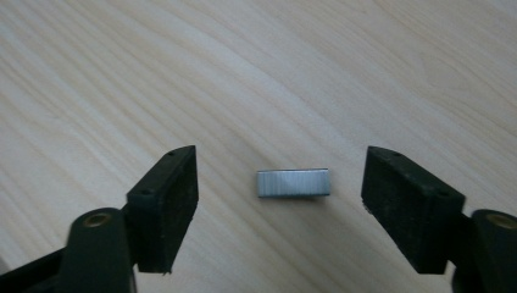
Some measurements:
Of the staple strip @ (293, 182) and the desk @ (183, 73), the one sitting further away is the desk.
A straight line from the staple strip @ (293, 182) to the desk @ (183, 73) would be 9 centimetres long.
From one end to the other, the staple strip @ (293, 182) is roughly 3 centimetres.
